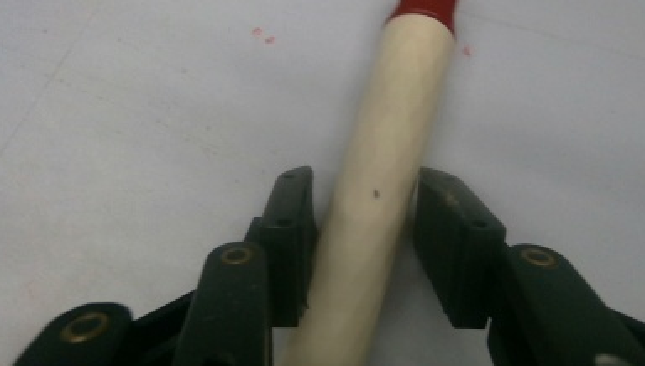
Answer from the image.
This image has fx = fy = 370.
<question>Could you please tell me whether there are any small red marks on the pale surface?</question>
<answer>Yes, there are a few small red marks on it.</answer>
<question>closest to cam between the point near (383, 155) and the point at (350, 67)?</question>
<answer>point near (383, 155)</answer>
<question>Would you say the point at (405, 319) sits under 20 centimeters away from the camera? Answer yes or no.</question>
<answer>yes</answer>
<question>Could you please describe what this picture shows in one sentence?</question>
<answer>A pale, rounded rod with a dark red part at its far end lies between the two black jaws of a gripper, over a whitish surface with a few small red marks.</answer>
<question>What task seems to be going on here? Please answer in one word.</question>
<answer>Grasping</answer>
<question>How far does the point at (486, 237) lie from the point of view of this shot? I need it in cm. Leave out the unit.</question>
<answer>6.9</answer>
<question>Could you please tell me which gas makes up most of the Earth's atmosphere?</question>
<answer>Nitrogen makes up most of the Earth's atmosphere.</answer>
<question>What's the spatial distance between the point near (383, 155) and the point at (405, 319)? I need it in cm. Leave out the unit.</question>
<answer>5.0</answer>
